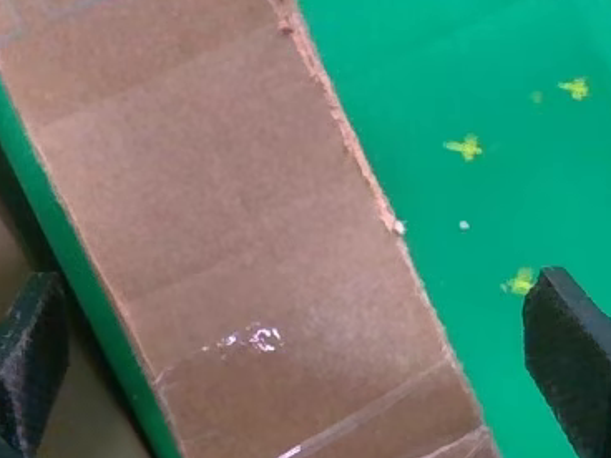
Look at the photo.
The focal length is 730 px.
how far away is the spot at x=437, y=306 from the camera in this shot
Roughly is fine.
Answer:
around 394 millimeters
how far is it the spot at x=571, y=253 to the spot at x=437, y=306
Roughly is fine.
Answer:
around 79 millimeters
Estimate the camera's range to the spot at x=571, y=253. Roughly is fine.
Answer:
around 401 millimeters
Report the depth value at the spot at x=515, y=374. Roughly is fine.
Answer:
around 402 millimeters
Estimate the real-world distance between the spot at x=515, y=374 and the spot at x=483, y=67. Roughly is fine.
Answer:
around 166 millimeters
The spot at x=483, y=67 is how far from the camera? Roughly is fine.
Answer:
around 387 millimeters
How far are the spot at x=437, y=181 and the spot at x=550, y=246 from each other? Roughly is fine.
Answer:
around 72 millimeters
